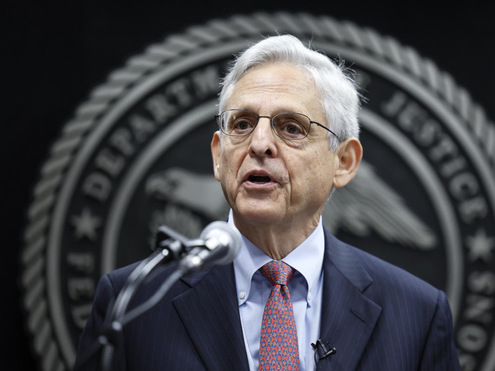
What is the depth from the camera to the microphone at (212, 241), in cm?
357.5
